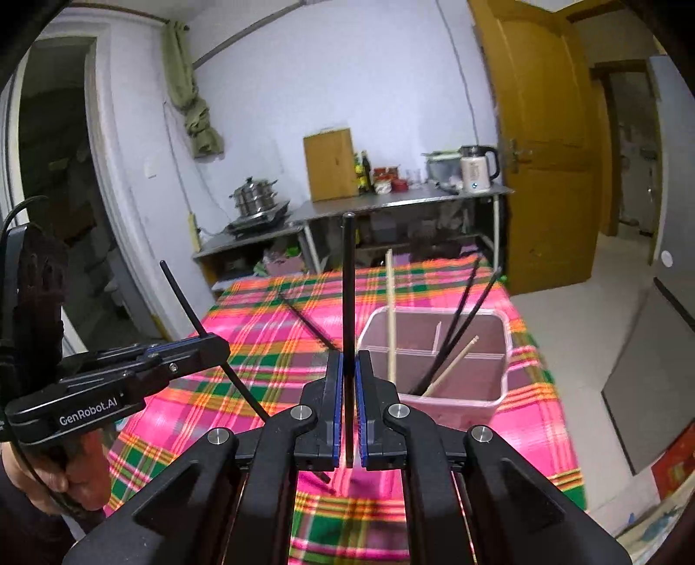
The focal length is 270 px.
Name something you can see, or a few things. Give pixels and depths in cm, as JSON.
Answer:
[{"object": "tablecloth", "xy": [261, 330], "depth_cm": 55.6}, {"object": "pink holder", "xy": [495, 348], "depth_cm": 24.5}]

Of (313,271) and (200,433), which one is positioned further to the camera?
(313,271)

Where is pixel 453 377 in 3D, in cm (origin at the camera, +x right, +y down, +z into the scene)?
(11.1, 8.8, 24.8)

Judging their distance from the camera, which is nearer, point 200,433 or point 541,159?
point 200,433

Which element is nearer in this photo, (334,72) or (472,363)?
(472,363)

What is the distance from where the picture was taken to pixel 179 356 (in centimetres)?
12.6

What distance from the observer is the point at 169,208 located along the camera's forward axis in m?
1.22

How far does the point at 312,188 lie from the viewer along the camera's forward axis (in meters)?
1.62

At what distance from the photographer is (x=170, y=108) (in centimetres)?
111.5

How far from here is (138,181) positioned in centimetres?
99.9

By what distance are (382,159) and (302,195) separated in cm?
57.0

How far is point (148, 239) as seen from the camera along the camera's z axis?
1105 mm

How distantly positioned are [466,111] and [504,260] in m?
0.98

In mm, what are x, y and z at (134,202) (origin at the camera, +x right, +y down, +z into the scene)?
(-1072, -454, 995)

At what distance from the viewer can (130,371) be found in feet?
0.30

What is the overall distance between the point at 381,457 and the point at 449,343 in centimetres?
17.5

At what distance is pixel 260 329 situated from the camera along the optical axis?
561 millimetres

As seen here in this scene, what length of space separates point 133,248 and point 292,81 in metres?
1.37
